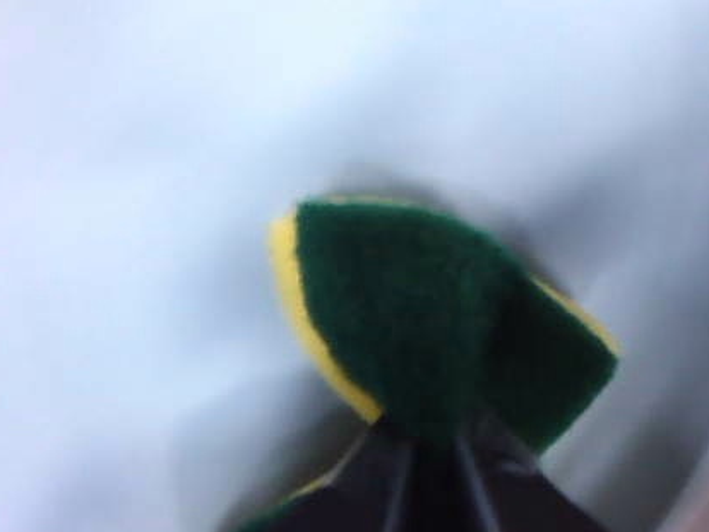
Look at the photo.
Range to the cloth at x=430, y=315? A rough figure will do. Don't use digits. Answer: fourteen centimetres
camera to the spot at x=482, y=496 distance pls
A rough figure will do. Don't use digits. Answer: nine centimetres
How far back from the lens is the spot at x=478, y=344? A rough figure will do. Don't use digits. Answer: fourteen centimetres
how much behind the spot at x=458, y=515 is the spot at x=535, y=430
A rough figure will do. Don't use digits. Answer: nine centimetres
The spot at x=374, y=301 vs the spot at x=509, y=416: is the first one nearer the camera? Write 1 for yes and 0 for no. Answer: 1
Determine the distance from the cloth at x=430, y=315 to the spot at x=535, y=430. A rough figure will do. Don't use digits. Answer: seven centimetres
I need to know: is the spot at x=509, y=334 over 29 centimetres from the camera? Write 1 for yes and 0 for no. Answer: 0
